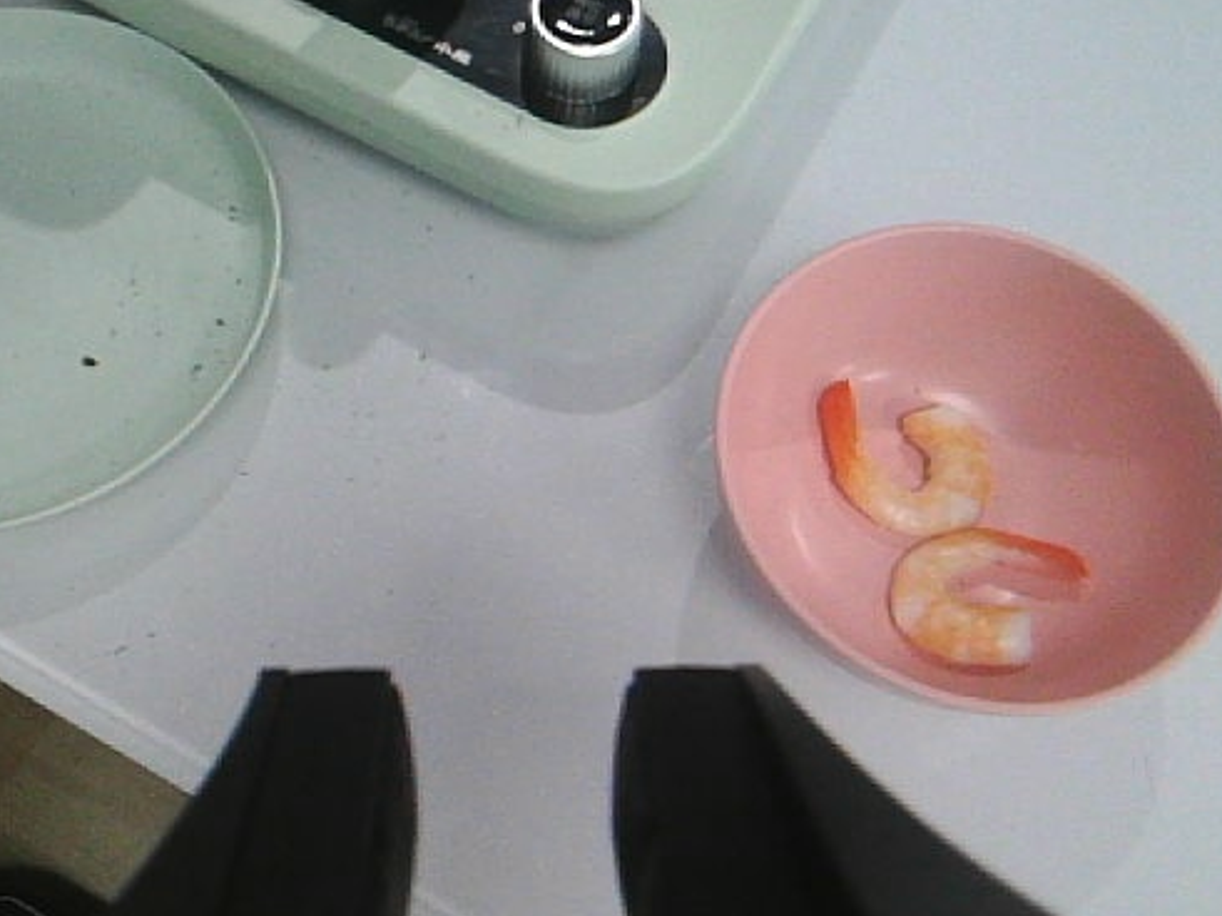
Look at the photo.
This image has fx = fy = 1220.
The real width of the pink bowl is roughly 13.2 cm.
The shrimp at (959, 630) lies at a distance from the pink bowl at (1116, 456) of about 6.8 cm.
